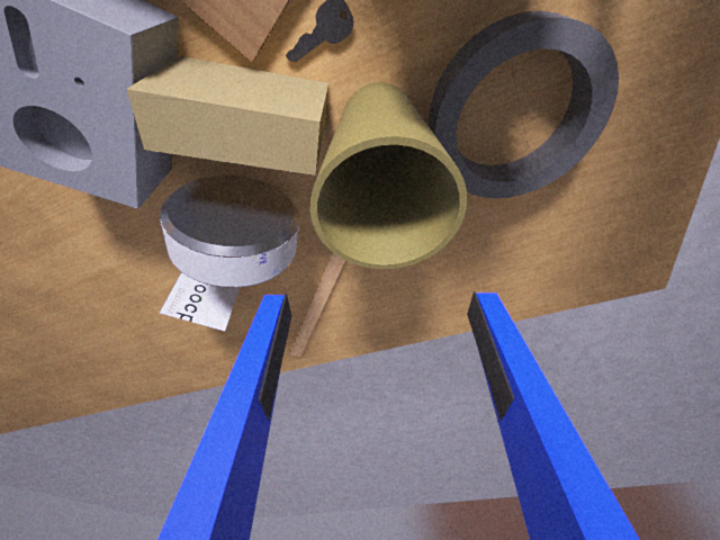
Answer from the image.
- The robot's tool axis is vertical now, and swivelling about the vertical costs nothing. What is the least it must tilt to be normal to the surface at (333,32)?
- About 0 degrees
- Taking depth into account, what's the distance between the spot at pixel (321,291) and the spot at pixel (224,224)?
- About 14.3 centimeters
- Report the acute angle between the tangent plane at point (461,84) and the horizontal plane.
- About 0 degrees
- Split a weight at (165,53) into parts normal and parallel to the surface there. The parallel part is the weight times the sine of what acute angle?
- About 90 degrees
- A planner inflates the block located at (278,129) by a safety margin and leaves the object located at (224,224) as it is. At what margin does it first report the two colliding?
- About 4.0 centimeters
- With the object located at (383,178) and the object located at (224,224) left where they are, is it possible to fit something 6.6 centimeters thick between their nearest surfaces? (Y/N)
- N
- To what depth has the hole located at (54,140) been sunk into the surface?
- About 1.4 centimeters
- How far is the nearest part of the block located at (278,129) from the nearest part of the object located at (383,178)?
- About 0.5 centimeters
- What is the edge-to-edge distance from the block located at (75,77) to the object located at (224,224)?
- About 1.2 centimeters
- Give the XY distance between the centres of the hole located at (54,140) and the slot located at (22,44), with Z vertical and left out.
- About 4.5 centimeters
